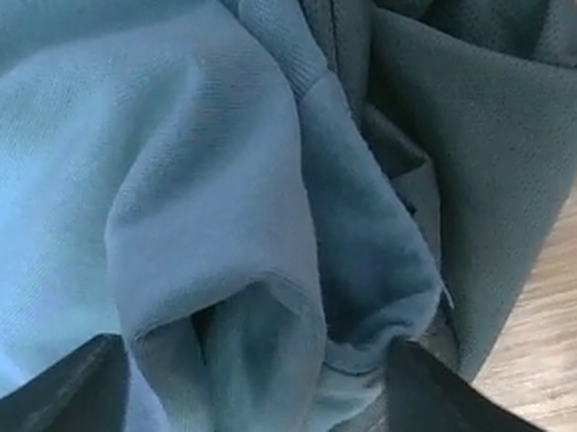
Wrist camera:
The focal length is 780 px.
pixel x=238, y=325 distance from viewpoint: 14.1cm
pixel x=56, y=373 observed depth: 11.6cm
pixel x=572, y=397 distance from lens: 18.1cm
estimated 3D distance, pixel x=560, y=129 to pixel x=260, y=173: 5.8cm
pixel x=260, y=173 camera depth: 13.1cm
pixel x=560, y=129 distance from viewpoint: 14.6cm
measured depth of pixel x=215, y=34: 14.3cm
